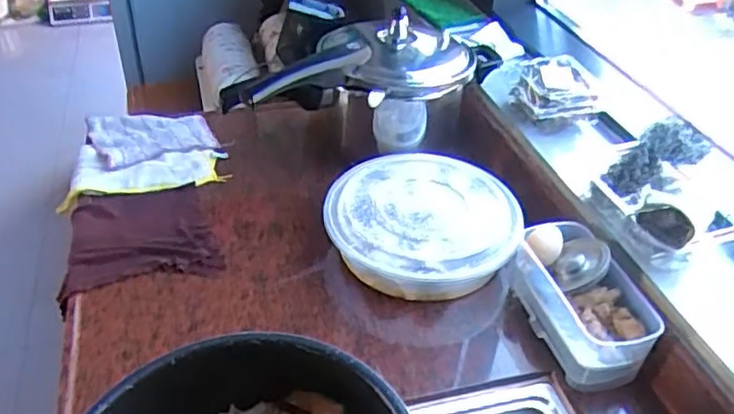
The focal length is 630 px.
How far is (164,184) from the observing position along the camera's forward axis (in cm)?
86.2

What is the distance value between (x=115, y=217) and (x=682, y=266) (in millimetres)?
670

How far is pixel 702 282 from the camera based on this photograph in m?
0.660

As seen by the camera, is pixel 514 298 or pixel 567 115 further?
pixel 567 115

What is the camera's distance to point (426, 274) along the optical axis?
69.1 centimetres

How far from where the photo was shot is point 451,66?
2.811ft

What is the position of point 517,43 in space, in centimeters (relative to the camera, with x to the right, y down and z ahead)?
(24.6, -26.7, 104.8)

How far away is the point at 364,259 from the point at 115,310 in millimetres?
285

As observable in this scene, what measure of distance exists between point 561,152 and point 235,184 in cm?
45.9

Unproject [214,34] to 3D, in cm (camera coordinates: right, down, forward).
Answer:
(-38.5, -43.4, 157.8)

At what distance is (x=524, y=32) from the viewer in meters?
1.157

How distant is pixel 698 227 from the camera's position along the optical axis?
624 mm

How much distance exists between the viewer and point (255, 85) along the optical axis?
30.30 inches

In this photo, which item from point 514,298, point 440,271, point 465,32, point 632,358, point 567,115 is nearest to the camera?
point 632,358

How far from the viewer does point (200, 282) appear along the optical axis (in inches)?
28.87

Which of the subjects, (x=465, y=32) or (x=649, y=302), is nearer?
(x=649, y=302)

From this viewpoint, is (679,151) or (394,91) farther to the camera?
(394,91)

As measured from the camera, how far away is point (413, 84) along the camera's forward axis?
0.807 m

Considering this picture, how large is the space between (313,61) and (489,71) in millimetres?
281

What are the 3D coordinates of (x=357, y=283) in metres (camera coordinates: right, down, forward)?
(-0.012, 0.091, 0.748)

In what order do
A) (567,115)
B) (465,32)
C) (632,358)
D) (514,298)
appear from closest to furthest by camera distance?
(632,358) < (514,298) < (567,115) < (465,32)

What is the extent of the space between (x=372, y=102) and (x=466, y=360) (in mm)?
342

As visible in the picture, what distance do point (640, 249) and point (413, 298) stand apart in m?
0.249
